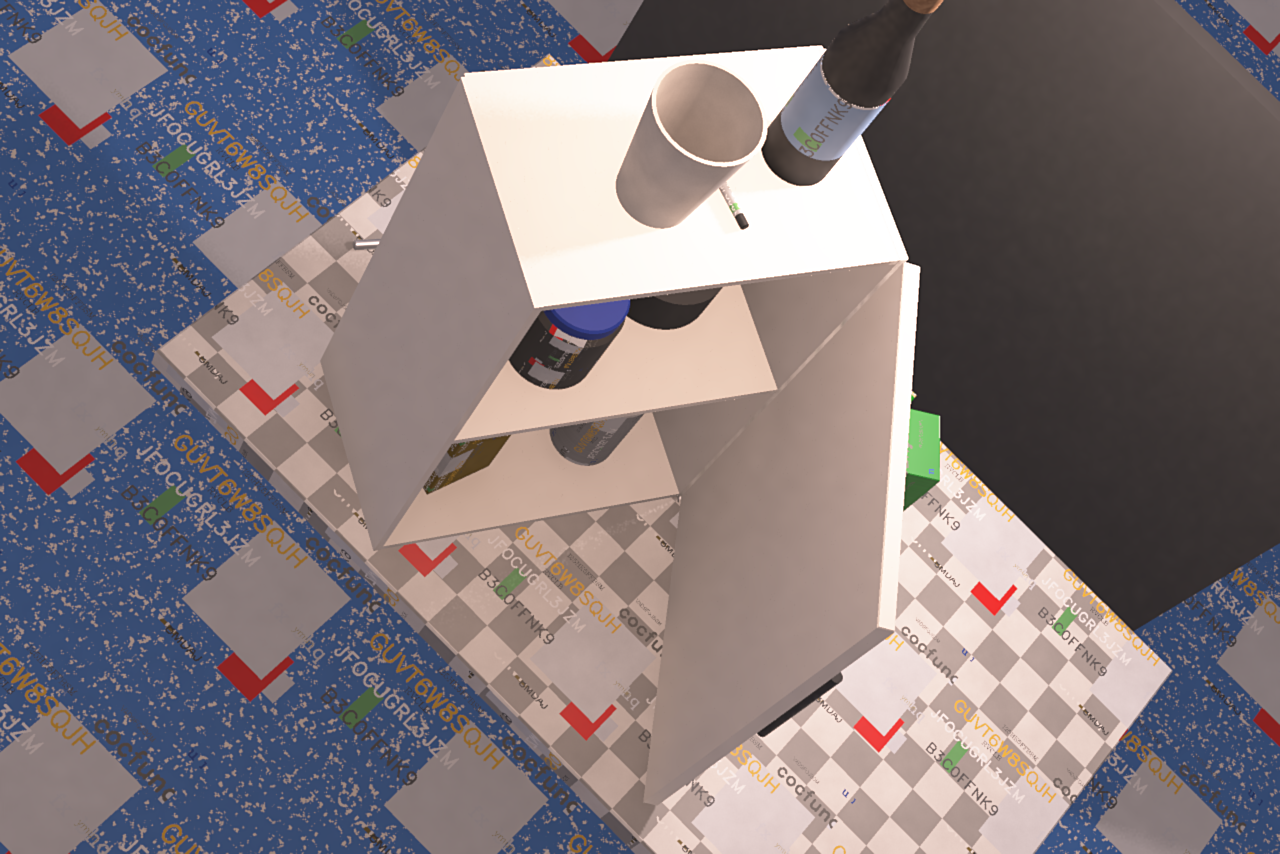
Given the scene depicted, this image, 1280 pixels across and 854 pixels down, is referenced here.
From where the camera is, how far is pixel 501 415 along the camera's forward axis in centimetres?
175.2

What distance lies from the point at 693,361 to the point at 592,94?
309 mm

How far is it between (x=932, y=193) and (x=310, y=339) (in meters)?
0.742

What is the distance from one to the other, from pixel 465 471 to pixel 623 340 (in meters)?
0.237

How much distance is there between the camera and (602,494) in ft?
6.668

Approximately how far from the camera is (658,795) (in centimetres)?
189.8

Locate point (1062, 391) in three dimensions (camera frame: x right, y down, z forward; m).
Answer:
(0.480, -0.040, 2.395)

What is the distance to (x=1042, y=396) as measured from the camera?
242.2 cm

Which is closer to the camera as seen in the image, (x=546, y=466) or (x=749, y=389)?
(x=749, y=389)

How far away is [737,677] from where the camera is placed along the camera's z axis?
176.7 cm

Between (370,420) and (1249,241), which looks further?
(1249,241)

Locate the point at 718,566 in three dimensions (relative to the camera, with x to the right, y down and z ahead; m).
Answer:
(0.071, 0.125, 1.896)

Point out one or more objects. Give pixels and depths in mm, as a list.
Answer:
- cup (701, 127): 1572 mm

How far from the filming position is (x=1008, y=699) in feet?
6.908

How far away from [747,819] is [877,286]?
0.549m

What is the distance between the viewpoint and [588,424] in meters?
1.963

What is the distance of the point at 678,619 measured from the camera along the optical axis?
6.454 ft

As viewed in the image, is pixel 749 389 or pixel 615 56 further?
pixel 615 56
